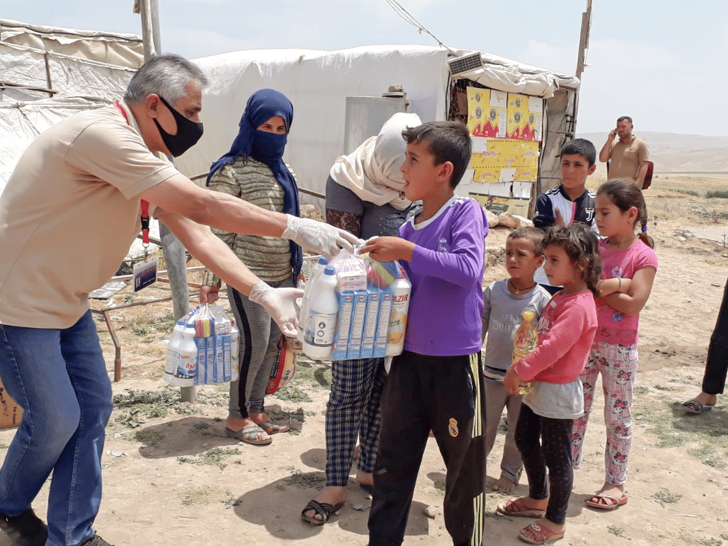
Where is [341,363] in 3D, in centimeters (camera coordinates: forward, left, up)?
(308, 11, -43)

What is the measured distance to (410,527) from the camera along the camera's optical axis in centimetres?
312

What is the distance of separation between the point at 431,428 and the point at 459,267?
0.73 meters

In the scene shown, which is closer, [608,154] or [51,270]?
[51,270]

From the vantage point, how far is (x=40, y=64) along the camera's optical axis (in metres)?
11.4

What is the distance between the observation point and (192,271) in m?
8.18

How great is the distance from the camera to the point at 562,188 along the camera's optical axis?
12.3ft

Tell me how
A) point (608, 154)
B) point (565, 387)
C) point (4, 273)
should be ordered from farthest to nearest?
point (608, 154), point (565, 387), point (4, 273)

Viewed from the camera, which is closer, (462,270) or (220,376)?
(462,270)

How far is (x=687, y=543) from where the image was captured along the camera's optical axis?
3.14 m

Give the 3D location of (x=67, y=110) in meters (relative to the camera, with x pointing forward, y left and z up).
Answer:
(9.99, 4.55, 2.50)

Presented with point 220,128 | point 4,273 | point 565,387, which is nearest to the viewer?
point 4,273

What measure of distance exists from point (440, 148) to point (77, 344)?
1.59 metres

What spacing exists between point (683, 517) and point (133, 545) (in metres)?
2.73

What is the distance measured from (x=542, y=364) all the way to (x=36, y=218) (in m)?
2.10

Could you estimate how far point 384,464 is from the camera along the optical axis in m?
2.56

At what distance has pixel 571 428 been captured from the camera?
3.06 m

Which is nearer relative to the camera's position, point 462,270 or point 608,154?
point 462,270

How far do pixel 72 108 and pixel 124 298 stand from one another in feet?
13.6

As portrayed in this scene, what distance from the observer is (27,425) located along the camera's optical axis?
239 centimetres

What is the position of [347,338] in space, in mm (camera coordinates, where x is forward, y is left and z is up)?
(2352, 61, -237)

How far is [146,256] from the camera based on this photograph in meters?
5.27

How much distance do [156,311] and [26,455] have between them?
4693 millimetres
